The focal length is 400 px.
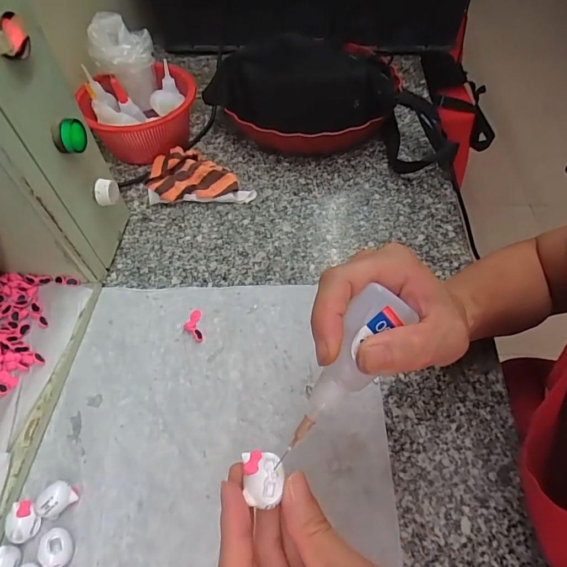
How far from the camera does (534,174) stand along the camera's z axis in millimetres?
1561

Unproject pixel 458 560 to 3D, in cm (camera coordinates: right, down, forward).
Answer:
(12.3, 19.6, 28.4)

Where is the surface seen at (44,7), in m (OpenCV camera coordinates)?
(-0.548, -0.632, 0.921)

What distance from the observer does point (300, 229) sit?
467 mm

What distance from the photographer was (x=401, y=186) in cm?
50.6

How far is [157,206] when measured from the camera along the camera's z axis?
49.3cm

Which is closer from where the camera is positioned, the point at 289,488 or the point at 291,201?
the point at 289,488

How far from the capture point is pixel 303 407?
347 millimetres

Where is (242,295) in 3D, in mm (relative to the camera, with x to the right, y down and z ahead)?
(-42, 13, 415)

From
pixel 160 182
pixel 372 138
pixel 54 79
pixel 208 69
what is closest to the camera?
pixel 54 79

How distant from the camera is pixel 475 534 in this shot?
29.2 centimetres

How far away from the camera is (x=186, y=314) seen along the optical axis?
404 millimetres

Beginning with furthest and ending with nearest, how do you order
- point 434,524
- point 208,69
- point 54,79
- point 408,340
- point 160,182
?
point 208,69, point 160,182, point 54,79, point 434,524, point 408,340

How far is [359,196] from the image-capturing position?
49.8cm

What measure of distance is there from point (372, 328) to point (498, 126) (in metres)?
1.792

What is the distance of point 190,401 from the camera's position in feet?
1.159

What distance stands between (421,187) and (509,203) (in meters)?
1.266

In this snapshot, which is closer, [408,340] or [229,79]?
[408,340]

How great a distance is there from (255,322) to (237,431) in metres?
0.104

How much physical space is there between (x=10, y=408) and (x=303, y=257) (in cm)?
30.2

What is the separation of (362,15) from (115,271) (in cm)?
55.8

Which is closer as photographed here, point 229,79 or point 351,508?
point 351,508

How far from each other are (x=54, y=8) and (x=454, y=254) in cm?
106.1
